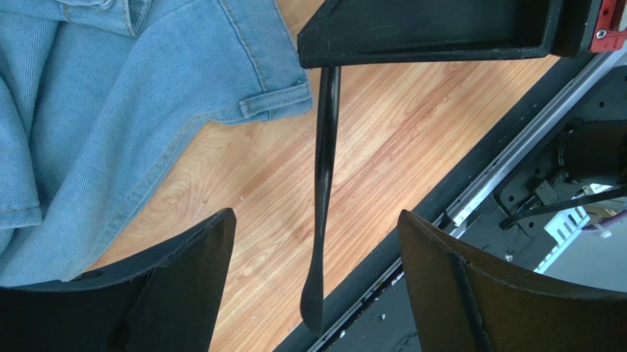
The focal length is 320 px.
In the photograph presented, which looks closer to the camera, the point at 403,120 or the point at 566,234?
the point at 403,120

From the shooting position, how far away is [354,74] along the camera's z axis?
28.3cm

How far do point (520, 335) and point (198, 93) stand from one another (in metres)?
0.221

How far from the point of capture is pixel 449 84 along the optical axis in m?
0.303

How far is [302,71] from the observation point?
0.243 metres

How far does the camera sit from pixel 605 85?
12.95 inches

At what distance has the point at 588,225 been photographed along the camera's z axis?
1.175 ft

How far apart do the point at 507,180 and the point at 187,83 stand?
31.5cm

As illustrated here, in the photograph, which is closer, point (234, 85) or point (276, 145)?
point (234, 85)

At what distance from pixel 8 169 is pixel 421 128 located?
317 millimetres

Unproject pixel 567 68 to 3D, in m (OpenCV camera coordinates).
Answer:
(0.266, -0.118, 0.335)

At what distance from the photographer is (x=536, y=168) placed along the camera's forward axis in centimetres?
32.8

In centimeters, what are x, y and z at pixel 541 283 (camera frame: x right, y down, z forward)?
(4.8, 2.2, 6.8)

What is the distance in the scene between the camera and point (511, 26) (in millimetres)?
104

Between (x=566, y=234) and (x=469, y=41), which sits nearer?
(x=469, y=41)

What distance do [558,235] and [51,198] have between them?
0.477 m

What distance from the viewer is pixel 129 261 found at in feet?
0.282
